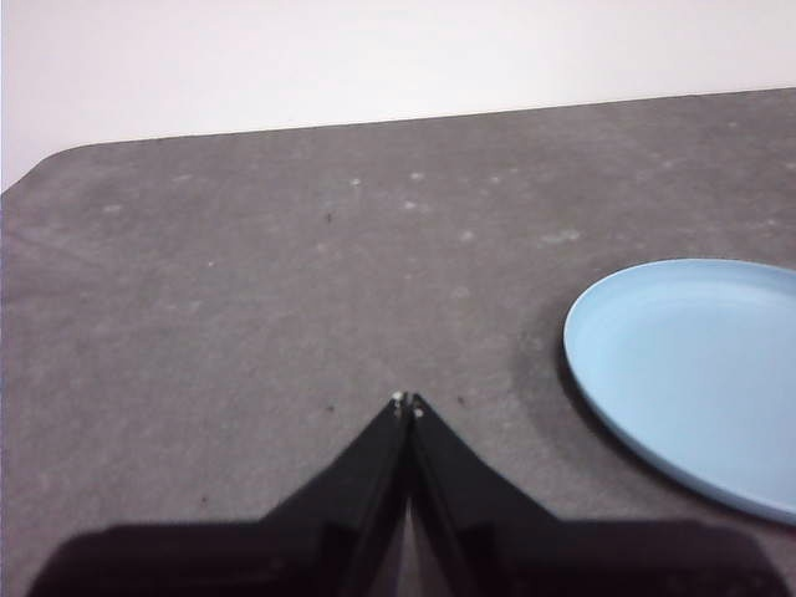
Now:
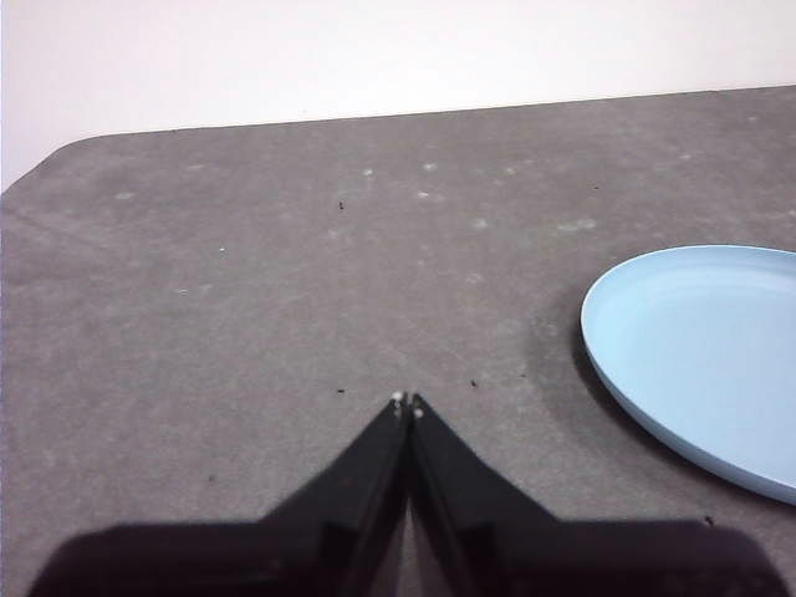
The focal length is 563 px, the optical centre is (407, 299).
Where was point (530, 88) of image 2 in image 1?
[515, 95]
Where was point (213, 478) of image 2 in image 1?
[206, 498]
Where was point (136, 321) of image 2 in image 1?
[126, 339]
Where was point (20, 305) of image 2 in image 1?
[10, 323]
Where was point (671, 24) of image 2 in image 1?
[653, 30]
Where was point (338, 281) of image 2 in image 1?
[327, 296]
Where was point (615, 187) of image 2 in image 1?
[598, 196]
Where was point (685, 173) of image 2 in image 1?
[667, 182]
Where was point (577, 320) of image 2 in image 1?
[561, 334]
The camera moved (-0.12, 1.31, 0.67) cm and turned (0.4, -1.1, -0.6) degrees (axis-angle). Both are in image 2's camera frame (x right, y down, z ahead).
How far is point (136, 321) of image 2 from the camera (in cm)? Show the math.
Match in image 1: (126, 339)
Lens distortion: small
With the camera's turn undone = (126, 339) rotated by (-0.4, 1.1, 0.6) degrees = (139, 340)
Disparity in y = 340 - 321 = 19 px
Pixels from centre = 340 - 299 = 41 px
Depth = (focal length * move down - pixels from centre * move ahead) / disparity = (563 * 1.31 - 41 * 0.67) / 19 = (737.53 - 27.47) / 19 = 710.06 / 19 = 37.4 cm
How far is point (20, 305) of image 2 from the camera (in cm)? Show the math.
Match in image 1: (10, 323)
Lens distortion: small
With the camera's turn undone = (10, 323) rotated by (-0.4, 1.1, 0.6) degrees = (26, 323)
Disparity in y = 323 - 305 = 18 px
Pixels from centre = 323 - 299 = 24 px
Depth = (focal length * move down - pixels from centre * move ahead) / disparity = (563 * 1.31 - 24 * 0.67) / 18 = (737.53 - 16.08) / 18 = 721.45 / 18 = 40.1 cm
